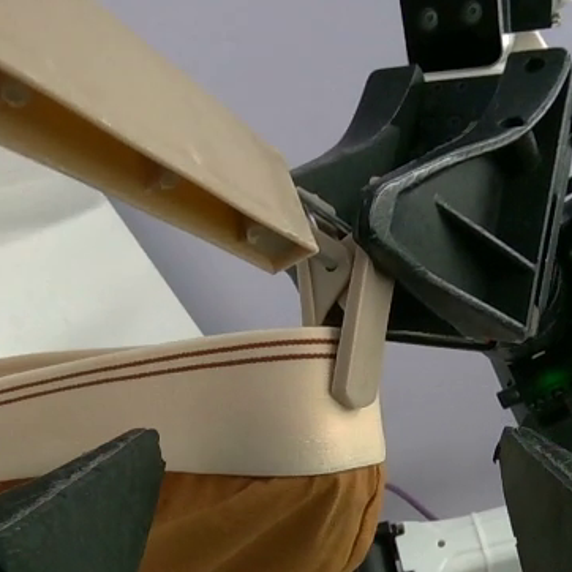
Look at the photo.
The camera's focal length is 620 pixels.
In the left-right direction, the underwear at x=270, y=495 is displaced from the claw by 0.6 in left.
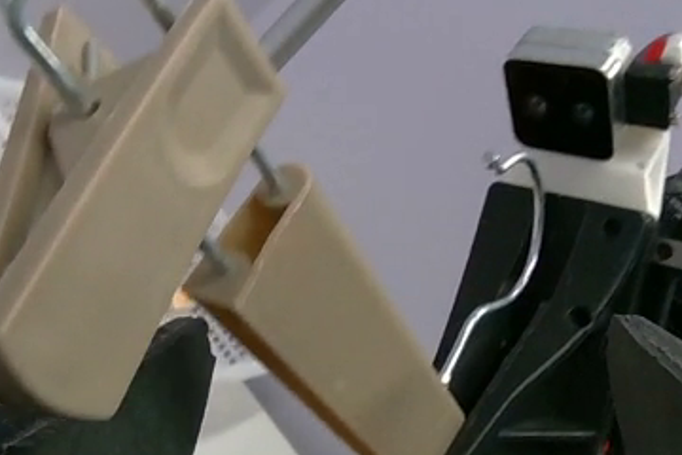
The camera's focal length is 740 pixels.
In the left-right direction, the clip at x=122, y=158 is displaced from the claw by 1.1 in left.
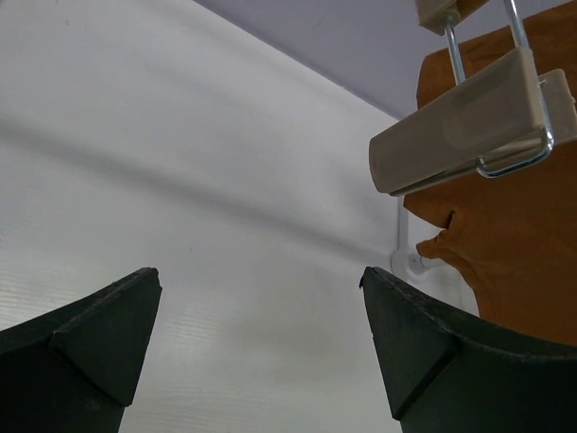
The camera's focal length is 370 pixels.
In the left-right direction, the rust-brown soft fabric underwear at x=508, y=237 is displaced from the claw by 9.7 in right.
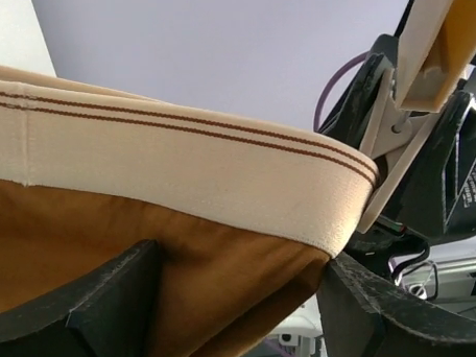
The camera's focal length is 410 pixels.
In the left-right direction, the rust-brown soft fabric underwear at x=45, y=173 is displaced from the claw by 2.2 in left.
